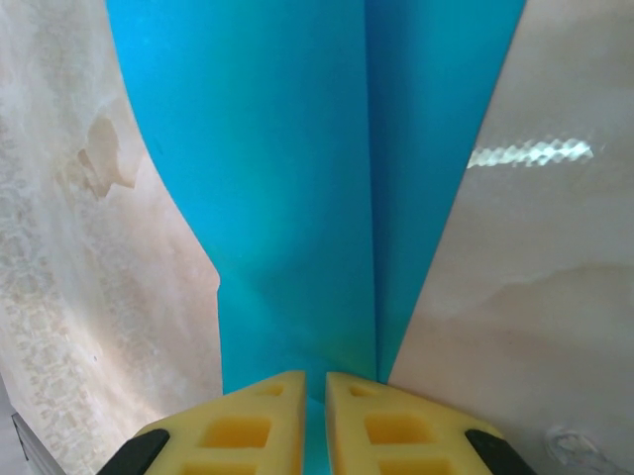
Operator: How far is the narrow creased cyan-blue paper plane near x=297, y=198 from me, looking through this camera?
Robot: 85 millimetres.
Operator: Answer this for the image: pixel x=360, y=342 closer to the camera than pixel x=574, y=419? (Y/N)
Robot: N.
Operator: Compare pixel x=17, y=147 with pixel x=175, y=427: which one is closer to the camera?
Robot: Pixel x=175, y=427.
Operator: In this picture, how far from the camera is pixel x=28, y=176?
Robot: 209 millimetres.
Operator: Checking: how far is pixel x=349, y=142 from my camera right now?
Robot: 74 millimetres.
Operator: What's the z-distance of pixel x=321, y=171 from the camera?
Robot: 79 millimetres.
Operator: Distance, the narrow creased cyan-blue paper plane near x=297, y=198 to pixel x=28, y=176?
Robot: 198 millimetres.
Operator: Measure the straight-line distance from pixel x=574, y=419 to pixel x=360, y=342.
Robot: 39 millimetres.
